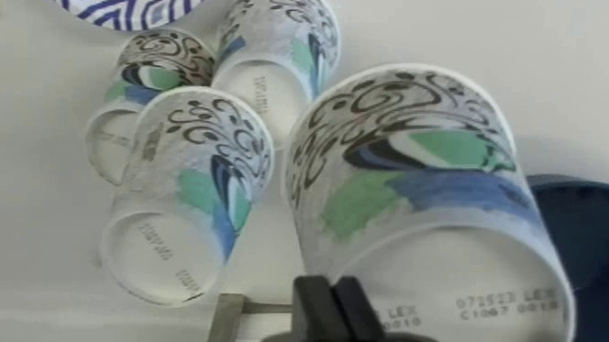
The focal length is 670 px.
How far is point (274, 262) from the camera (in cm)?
60.5
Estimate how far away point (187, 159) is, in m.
0.337
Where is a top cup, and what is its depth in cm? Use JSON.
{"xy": [280, 30], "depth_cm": 40.3}
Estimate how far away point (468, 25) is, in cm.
45.5
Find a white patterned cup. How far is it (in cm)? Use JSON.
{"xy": [198, 172], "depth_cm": 33.2}
